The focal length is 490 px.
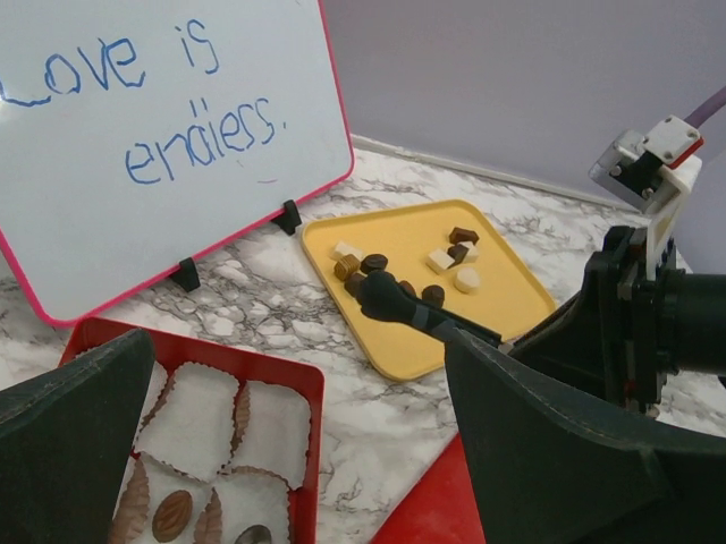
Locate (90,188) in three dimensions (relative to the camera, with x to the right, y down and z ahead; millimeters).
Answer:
(-225, -69, 386)

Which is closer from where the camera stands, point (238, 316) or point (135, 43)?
point (135, 43)

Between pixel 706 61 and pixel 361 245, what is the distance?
23.44 inches

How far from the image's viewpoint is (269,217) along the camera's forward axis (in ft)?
1.779

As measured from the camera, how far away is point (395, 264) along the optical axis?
0.613 m

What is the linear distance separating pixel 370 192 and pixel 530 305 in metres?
0.262

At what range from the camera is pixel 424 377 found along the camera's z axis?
0.525m

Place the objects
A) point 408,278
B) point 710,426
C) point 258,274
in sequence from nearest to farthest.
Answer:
point 258,274 → point 408,278 → point 710,426

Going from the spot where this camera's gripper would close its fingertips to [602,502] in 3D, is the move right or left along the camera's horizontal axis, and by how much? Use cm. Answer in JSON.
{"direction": "right", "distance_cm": 5.4}

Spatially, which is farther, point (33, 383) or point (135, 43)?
point (135, 43)

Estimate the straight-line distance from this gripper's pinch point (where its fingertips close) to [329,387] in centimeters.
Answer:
33.5

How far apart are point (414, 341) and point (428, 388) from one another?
0.177ft

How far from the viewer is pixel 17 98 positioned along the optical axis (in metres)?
0.339

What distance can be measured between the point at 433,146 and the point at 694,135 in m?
0.593

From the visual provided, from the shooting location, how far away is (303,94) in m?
0.565

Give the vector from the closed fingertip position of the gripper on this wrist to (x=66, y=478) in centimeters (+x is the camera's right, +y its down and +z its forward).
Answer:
(-3.8, 2.0, -5.6)

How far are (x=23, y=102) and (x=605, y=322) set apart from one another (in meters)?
0.420

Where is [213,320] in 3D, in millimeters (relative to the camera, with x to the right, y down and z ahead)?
(-146, 47, 466)

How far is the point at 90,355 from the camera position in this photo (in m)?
0.111

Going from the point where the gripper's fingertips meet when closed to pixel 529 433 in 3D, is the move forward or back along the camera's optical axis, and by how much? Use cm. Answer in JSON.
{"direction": "back", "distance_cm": 5.3}

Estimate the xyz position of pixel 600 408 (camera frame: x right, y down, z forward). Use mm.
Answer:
(42, 24, 90)

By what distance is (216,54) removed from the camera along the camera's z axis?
0.469 meters

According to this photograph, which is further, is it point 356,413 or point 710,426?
point 710,426

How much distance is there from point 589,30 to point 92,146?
65.4cm

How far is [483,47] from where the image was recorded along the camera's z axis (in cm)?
69.3

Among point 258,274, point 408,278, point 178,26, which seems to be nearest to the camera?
point 178,26

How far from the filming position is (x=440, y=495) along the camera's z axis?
0.444 m
